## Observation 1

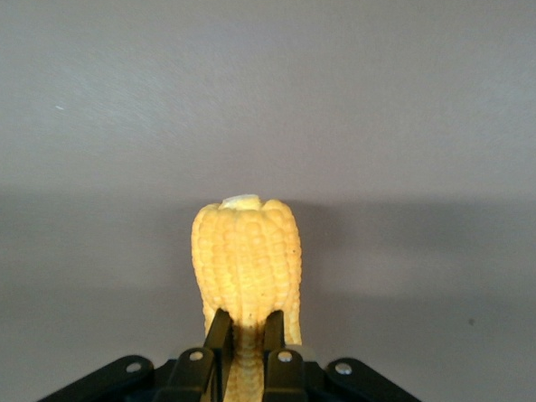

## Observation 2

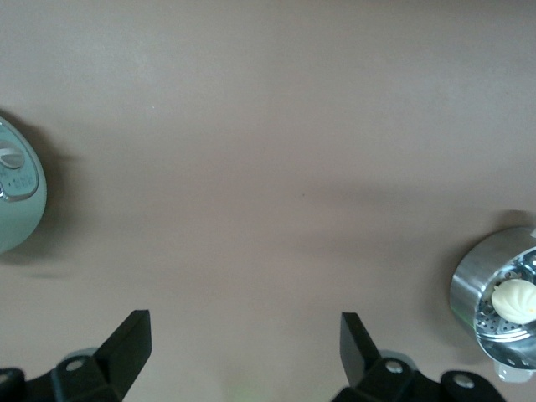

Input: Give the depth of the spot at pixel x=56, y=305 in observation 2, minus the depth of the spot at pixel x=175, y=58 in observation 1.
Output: 40.6 centimeters
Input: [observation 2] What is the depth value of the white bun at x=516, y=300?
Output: 55.9 centimeters
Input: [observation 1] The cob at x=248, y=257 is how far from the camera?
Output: 15.0 centimeters
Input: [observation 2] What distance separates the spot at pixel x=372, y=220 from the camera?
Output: 55.7 centimeters
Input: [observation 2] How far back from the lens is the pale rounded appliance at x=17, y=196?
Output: 44.3 centimeters
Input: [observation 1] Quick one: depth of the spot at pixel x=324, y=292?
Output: 19.4 centimeters
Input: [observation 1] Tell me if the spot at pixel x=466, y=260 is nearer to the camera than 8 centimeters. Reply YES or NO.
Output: NO
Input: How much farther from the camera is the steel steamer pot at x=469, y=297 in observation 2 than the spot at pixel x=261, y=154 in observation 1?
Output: 34.8 centimeters
